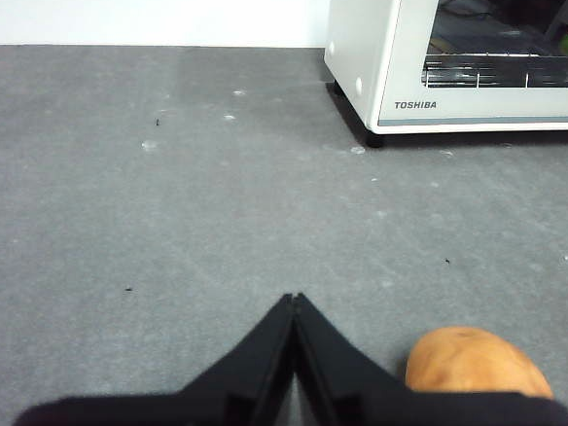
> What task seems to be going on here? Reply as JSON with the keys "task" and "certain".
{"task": "possibly reaching for the rounded orange-brown item near the gripper", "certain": false}
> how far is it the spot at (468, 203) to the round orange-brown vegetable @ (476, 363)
The round orange-brown vegetable @ (476, 363) lies at a distance from the spot at (468, 203) of about 22.6 centimetres.
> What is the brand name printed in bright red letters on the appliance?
The brand name is TOSHIBA, but it is printed in dark letters, not bright red.
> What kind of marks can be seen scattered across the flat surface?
It has small pale spots and a few tiny dark specks on a mottled grey background.
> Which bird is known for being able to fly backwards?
The hummingbird
